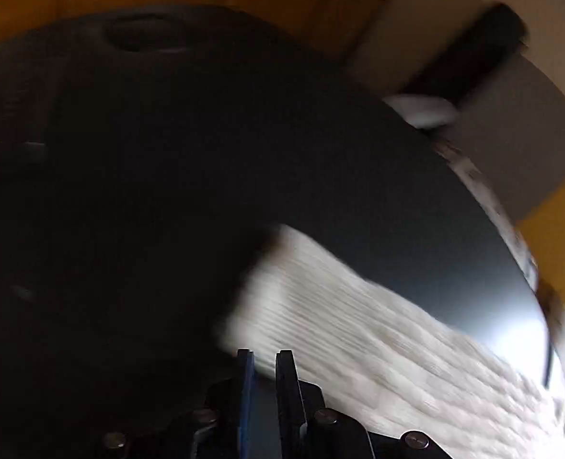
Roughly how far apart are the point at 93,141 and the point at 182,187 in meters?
0.09

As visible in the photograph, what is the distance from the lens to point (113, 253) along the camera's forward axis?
0.15m

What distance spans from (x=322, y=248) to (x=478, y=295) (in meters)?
0.20

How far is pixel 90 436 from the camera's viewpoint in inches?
3.58

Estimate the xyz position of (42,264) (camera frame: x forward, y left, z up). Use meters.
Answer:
(0.122, 0.132, -0.013)

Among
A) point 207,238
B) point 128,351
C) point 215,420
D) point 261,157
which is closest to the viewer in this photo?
point 215,420

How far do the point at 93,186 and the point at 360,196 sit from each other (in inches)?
8.44

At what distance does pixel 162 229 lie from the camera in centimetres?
16.9

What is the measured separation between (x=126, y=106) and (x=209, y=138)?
8.5cm

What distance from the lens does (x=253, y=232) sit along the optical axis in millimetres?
192

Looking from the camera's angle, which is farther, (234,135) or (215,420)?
(234,135)

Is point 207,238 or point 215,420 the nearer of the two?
point 215,420

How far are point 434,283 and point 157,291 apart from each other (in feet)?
0.75

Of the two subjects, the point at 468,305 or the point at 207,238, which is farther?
the point at 468,305

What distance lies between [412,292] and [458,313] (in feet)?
0.23

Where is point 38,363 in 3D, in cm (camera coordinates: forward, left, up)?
(9.5, 12.0, -6.0)

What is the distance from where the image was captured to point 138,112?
0.713ft

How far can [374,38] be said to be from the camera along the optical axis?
1.00m

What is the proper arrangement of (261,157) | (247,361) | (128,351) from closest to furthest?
1. (247,361)
2. (128,351)
3. (261,157)

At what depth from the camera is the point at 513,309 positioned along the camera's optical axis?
0.30 metres

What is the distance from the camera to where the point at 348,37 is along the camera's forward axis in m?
0.98

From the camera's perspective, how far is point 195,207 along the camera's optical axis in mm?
186

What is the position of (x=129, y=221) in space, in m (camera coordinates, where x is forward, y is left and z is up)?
(0.162, 0.093, 0.008)
